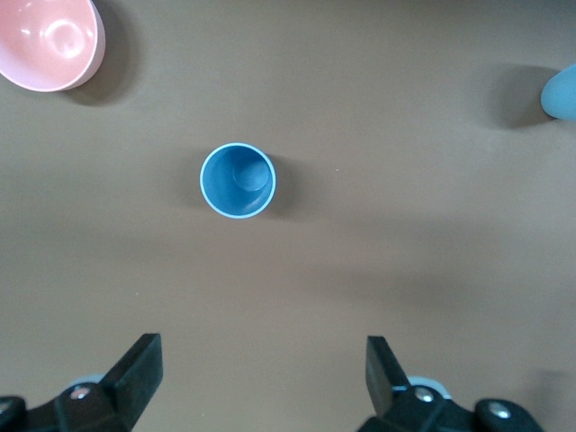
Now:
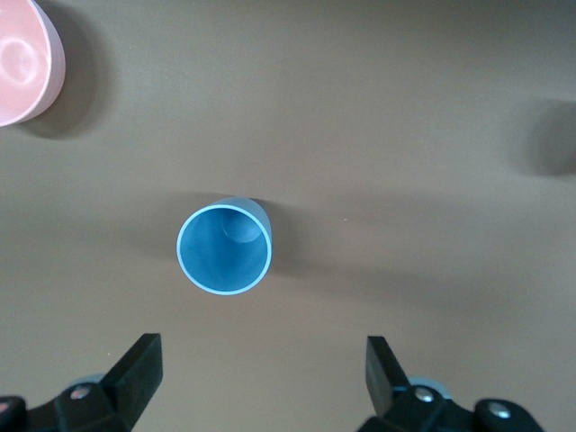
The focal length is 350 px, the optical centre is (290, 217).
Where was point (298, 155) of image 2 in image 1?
[296, 115]
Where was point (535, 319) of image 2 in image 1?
[504, 255]
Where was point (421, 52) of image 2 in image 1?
[396, 26]
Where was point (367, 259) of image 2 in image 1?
[357, 204]
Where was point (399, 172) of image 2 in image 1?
[381, 127]
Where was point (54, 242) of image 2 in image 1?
[91, 195]
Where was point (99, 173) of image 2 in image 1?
[130, 134]
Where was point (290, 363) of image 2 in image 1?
[293, 299]
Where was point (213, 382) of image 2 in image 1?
[226, 319]
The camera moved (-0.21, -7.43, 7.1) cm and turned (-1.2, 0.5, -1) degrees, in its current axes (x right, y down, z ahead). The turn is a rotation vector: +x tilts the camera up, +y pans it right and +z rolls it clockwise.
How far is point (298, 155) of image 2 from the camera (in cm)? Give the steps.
Same point in image 1: (296, 115)
Lens distortion: small
Corrected for the turn = (296, 115) rotated by (1.2, -0.5, 1) degrees = (295, 107)
Disparity in y = 107 - 155 = -48 px
Pixels from centre = 107 - 217 = -110 px
Depth = (focal length × move down - pixels from centre × move ahead) / disparity = (350 × (-7.43) - (-110) × 7.1) / (-48) = (-2600.5 - (-781)) / (-48) = -1819.5 / (-48) = 37.9 cm
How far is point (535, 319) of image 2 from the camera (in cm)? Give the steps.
Same point in image 1: (504, 255)
Lens distortion: small
Corrected for the turn = (504, 255) rotated by (1.2, -0.5, 1) degrees = (499, 251)
Disparity in y = 251 - 319 = -68 px
Pixels from centre = 251 - 217 = 34 px
Depth = (focal length × move down - pixels from centre × move ahead) / disparity = (350 × (-7.43) - 34 × 7.1) / (-68) = (-2600.5 - 241.4) / (-68) = -2841.9 / (-68) = 41.8 cm
